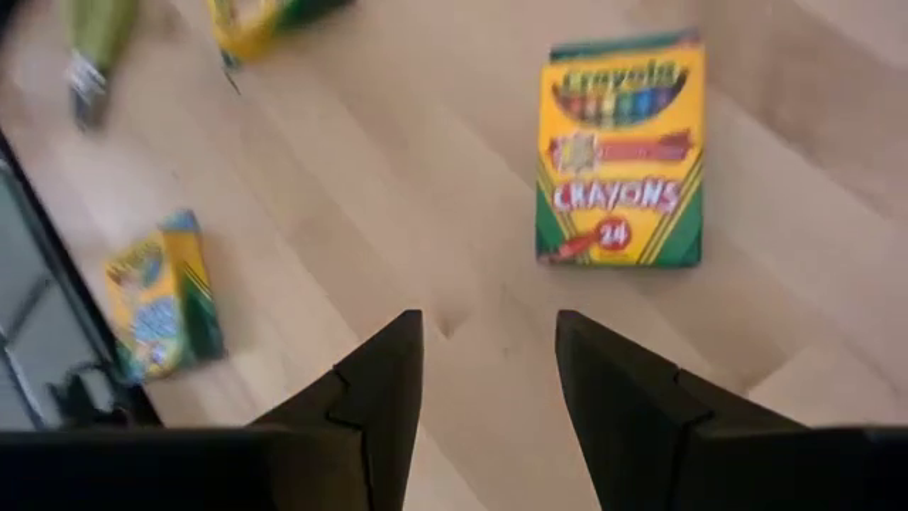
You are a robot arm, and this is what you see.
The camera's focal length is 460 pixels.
Query: What's the horizontal offset of the box located at <622, 149> from the tool tip in this view (centimeters)?
Result: About 6.6 cm right, I think.
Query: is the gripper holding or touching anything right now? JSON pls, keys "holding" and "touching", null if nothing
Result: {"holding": null, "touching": null}
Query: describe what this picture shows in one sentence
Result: An open black two-finger gripper is over a light wood surface with a yellow and green Crayola crayon box at upper right, a smaller blurry yellow box at left, and a few other partly visible items near the edges.
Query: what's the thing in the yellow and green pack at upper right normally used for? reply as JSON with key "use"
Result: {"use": "drawing and coloring"}
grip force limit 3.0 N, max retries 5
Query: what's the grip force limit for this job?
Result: The grip force limit is 3.0 N.
